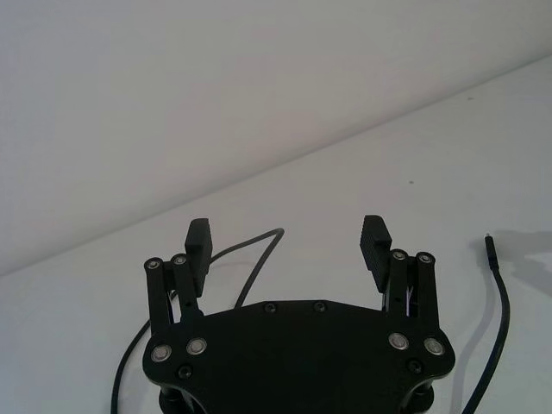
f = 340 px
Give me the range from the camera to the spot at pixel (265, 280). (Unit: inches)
That's 15.7 in.
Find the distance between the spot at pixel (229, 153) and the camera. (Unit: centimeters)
57.6 cm.
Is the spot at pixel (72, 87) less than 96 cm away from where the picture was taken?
yep
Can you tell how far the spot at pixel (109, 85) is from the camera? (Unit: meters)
The depth is 0.450 m.
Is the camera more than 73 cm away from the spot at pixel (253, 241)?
nope
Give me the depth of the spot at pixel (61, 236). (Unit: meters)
0.511 m from the camera.
